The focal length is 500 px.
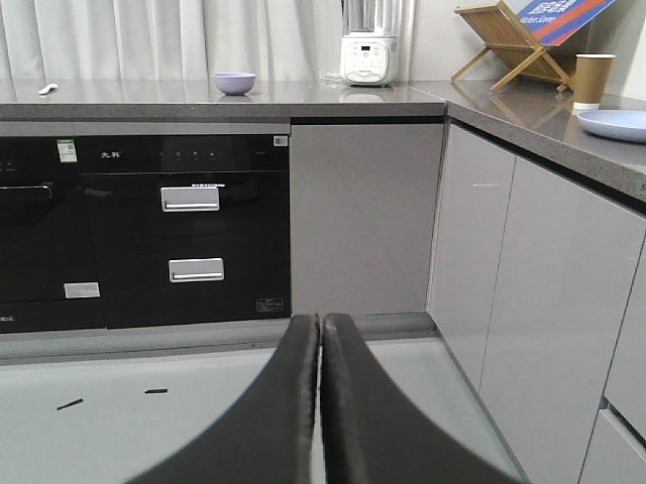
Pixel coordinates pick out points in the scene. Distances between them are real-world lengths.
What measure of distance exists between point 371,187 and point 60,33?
51.09 inches

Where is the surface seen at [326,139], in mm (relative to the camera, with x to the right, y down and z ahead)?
(13, -255, 1469)

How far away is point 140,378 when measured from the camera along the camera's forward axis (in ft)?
5.14

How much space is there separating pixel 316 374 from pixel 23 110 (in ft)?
4.94

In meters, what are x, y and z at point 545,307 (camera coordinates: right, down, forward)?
(0.436, 0.157, 0.986)

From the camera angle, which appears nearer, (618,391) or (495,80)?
(618,391)

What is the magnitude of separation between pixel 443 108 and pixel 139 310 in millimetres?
1126

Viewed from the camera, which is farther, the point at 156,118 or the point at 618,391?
the point at 156,118

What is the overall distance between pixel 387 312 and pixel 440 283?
0.24 metres

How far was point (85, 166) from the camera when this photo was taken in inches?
56.01

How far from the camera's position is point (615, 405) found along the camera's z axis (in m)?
0.79

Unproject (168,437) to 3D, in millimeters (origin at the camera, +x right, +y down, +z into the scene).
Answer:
(-406, 558, 1340)

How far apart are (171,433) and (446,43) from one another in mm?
1702

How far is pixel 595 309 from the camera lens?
83.5cm

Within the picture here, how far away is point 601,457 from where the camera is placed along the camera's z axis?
0.83 meters

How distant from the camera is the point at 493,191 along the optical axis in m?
1.20

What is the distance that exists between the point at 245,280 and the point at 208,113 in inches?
21.41

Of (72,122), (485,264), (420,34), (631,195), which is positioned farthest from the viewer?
(420,34)

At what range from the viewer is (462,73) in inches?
79.57

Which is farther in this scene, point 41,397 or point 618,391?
point 41,397

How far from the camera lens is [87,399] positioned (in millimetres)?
1476

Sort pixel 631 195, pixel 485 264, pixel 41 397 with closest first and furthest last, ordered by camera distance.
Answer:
pixel 631 195
pixel 485 264
pixel 41 397

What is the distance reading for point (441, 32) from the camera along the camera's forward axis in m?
2.00
